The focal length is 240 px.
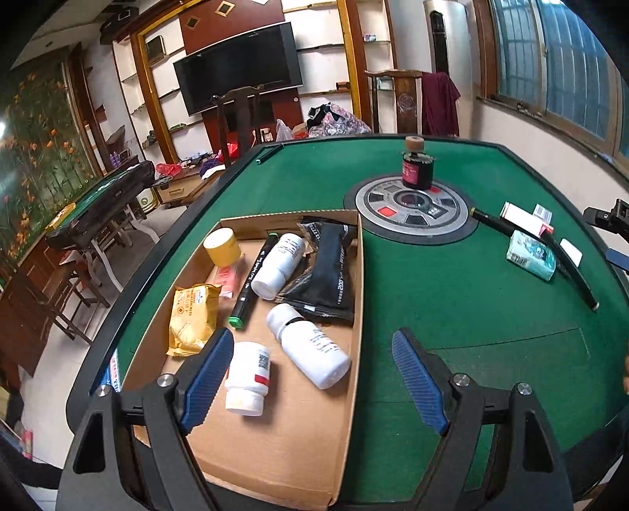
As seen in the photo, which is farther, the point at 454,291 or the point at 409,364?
the point at 454,291

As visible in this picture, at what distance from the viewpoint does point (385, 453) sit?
13.4 centimetres

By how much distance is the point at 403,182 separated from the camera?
404 mm

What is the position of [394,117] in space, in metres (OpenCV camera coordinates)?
(0.723, -1.313, 1.785)

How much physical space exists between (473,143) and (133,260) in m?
2.46

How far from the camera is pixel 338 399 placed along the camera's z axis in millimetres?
170

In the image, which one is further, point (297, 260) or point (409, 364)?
point (297, 260)

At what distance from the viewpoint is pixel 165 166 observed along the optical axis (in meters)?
2.16

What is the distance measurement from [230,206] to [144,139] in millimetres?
2892

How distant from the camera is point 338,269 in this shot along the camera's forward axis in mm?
233

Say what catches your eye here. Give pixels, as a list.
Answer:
- cardboard box [355,314]

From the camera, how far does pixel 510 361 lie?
157 mm

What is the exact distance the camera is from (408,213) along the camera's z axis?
0.34 m

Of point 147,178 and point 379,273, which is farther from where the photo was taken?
point 147,178

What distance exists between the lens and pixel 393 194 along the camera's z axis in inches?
15.15

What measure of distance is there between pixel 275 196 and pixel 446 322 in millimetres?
361

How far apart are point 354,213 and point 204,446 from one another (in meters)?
0.30

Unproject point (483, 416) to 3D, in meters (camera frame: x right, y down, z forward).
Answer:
(0.052, 0.046, 0.049)
